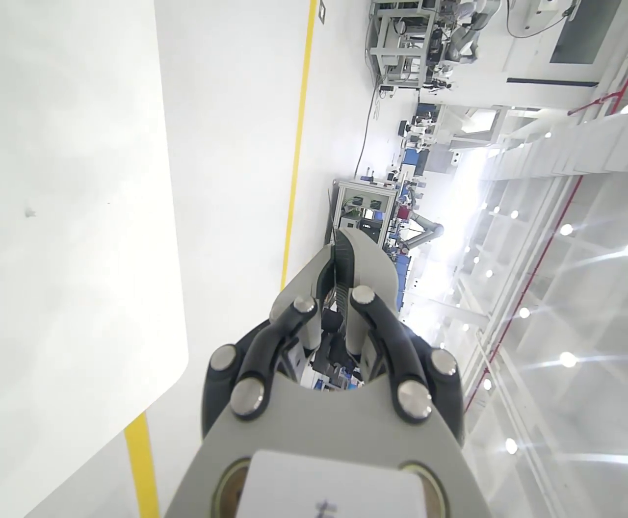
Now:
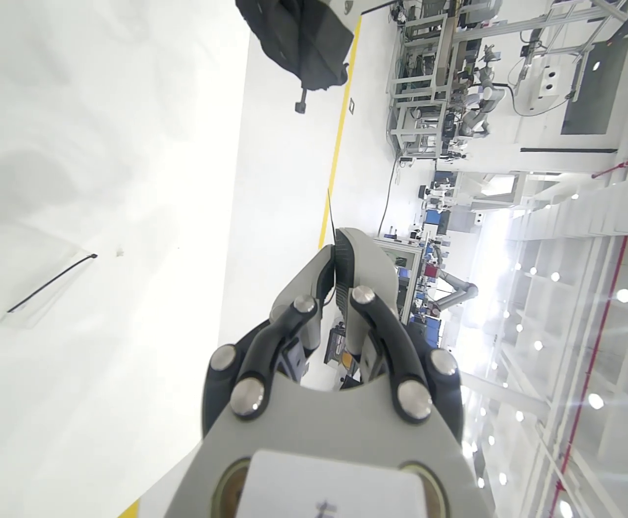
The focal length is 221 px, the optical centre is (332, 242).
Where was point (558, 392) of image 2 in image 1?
[497, 308]
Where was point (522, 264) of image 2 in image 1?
[488, 203]
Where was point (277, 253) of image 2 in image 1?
[247, 199]
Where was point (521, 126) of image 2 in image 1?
[512, 50]
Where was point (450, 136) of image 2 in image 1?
[435, 60]
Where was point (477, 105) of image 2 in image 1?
[469, 18]
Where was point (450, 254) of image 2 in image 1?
[424, 196]
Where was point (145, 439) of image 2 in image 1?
[126, 379]
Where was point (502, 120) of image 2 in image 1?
[492, 41]
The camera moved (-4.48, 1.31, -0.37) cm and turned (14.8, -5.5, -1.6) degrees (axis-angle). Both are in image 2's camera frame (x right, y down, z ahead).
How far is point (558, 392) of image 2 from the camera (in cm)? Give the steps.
Match in image 1: (497, 308)
Lens distortion: small
Without the rotation = (497, 308) rotated by (-14.8, 5.5, 1.6) degrees = (555, 393)
Shift in x = 555 − 558 = -3 px, too small to triangulate
Depth by eye ≈ 416.2 cm
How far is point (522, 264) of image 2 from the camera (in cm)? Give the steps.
Match in image 1: (488, 203)
Lens distortion: small
Without the rotation = (488, 203) rotated by (-14.8, 5.5, 1.6) degrees = (521, 265)
Shift in x = 521 − 522 = -1 px, too small to triangulate
Depth by eye ≈ 524.7 cm
